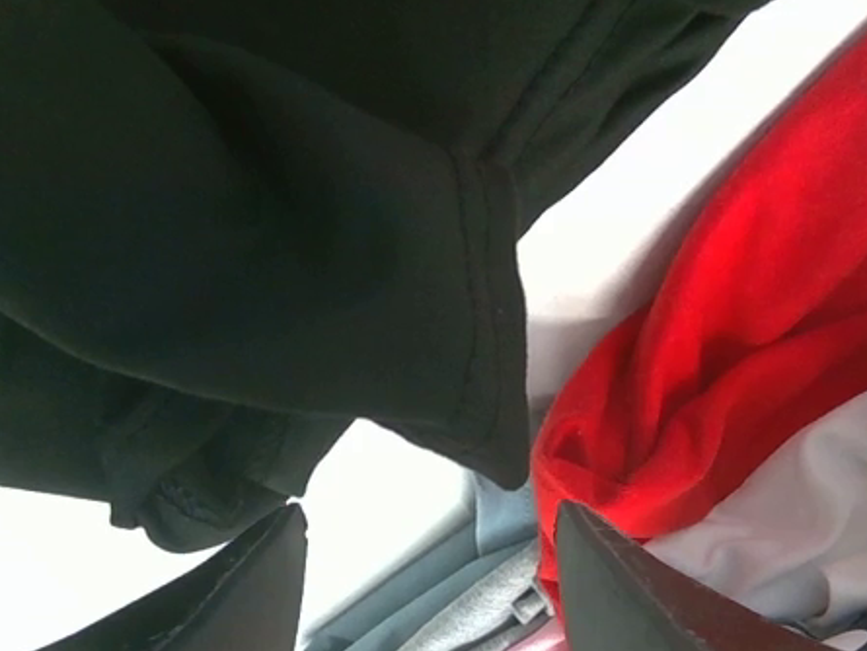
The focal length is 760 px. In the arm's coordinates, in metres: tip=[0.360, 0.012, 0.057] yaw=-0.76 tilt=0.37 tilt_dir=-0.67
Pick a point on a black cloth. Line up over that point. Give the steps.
Black cloth: pixel (162, 217)
Where the gripper would land: (361, 375)
Error right in the picture ≈ -0.031 m
Error up in the picture ≈ 0.070 m
Picture right, in the arm's axes = (cos(yaw), sin(yaw)) = (cos(-0.76), sin(-0.76)) = (0.725, -0.689)
Picture up, in the arm's axes = (-sin(yaw), cos(yaw)) = (0.689, 0.725)
Move = error right × picture right + error up × picture up = -0.031 × (0.725, -0.689) + 0.070 × (0.689, 0.725) = (0.026, 0.072) m
New position = tip + move = (0.360, 0.012) + (0.026, 0.072) = (0.386, 0.084) m
Distance to move = √(0.026² + 0.072²) = 0.077 m
Already lined up (within 0.02 m)? 0.077 ≥ 0.02, so no
